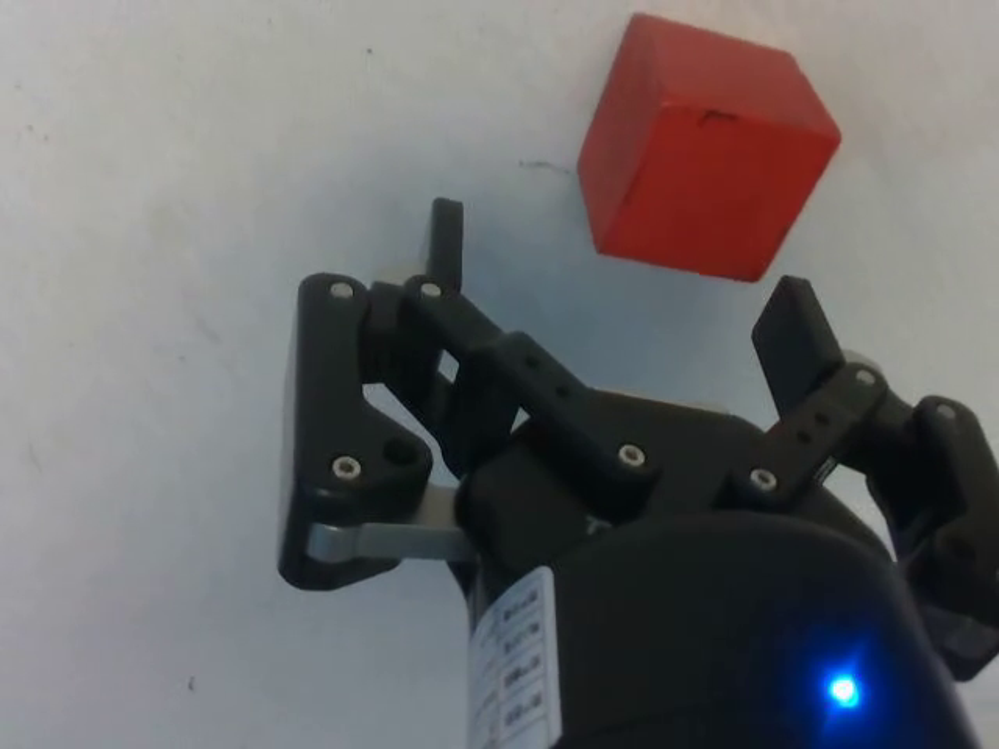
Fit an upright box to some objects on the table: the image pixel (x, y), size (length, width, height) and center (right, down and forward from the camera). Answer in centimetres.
- red cube: [701, 150]; [4.9, 4.8, 5.2]; [5.4, -6.5, 26.7] cm

